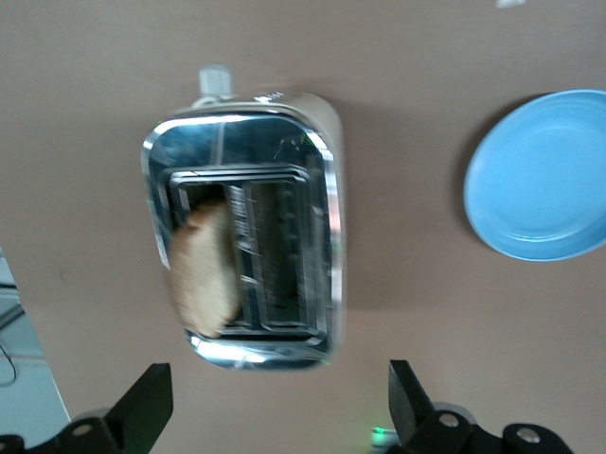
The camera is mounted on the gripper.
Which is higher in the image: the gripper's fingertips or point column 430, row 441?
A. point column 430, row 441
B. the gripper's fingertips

B.

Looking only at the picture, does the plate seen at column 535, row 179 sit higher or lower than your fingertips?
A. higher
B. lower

A.

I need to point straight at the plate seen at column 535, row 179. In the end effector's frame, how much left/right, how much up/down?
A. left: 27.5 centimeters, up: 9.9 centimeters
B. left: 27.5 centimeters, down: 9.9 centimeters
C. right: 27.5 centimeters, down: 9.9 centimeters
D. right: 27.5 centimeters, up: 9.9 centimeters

D.

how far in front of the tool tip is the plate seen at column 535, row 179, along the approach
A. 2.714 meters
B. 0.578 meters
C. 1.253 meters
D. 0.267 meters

D.

